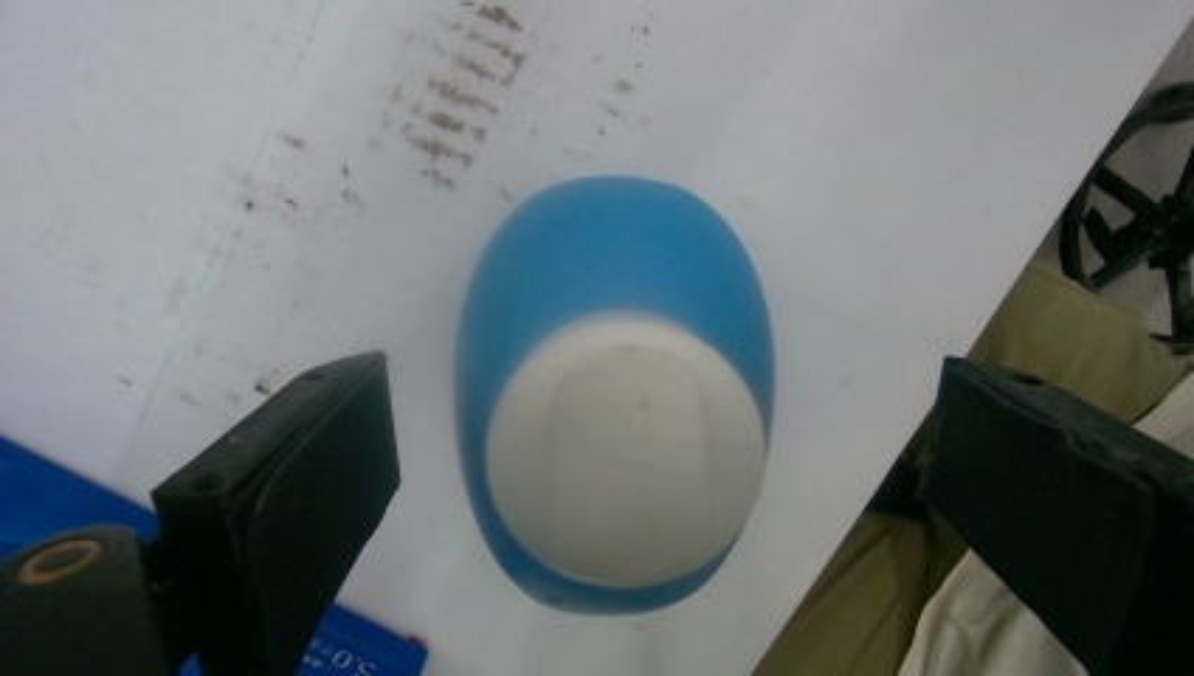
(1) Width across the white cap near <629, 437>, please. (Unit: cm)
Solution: 3.1
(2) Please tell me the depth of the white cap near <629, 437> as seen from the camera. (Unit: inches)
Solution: 2.4
